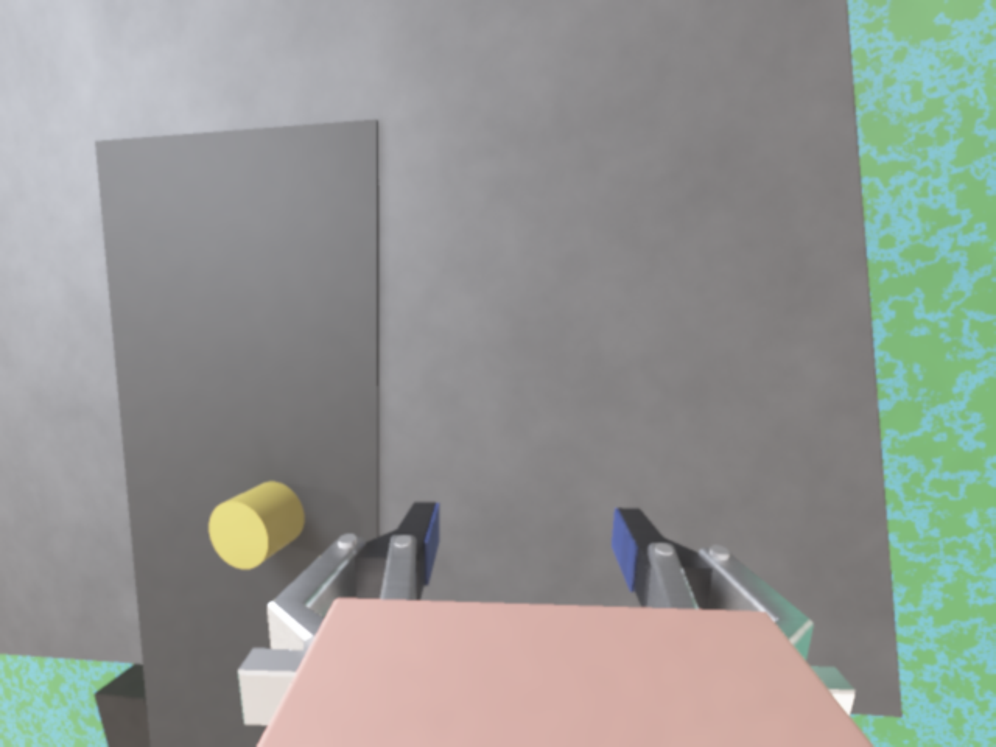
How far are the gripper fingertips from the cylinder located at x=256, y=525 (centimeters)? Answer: Something like 26.9 cm.
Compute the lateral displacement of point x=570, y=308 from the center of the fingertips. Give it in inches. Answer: It comes to 1.5 in to the right.
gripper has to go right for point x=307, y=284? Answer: no
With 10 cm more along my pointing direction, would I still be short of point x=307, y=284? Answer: yes
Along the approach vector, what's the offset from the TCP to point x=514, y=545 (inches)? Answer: 6.1 in.
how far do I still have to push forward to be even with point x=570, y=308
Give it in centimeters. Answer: Approx. 15.8 cm.
